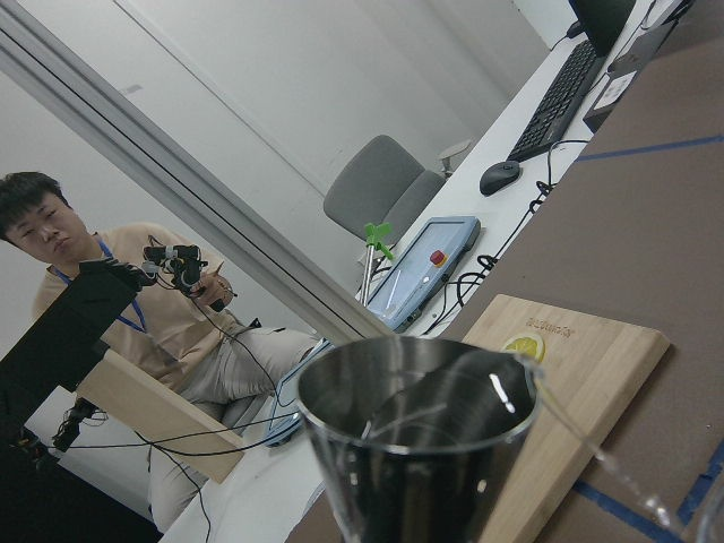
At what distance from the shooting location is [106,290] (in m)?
1.132

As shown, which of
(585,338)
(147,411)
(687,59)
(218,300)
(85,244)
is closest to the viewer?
(585,338)

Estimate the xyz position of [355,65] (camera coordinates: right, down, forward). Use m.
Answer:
(-0.035, -1.065, 2.676)

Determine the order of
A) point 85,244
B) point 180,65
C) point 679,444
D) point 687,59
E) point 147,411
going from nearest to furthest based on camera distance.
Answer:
point 679,444 < point 687,59 < point 147,411 < point 85,244 < point 180,65

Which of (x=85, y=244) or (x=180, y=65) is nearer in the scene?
(x=85, y=244)

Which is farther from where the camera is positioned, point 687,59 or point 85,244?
point 85,244

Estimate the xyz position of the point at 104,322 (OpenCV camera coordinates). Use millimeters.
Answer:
(-559, 105, 1139)

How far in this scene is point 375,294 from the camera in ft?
4.023

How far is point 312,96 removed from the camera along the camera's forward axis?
2.608m

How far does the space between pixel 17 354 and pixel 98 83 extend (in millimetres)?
788

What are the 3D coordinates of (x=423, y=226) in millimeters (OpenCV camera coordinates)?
(145, -114, 1255)

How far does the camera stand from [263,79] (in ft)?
8.262

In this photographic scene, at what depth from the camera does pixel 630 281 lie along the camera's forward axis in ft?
1.701

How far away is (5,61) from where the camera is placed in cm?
51.1

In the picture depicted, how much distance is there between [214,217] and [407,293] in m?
0.583

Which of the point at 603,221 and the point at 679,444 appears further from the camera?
the point at 603,221

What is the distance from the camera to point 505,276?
701 millimetres

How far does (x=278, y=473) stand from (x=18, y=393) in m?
0.573

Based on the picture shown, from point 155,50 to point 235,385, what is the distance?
5.351 ft

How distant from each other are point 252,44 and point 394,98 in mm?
755

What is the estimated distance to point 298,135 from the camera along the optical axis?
2591mm

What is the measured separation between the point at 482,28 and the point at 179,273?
5.969 ft

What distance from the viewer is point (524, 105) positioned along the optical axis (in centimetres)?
141.9
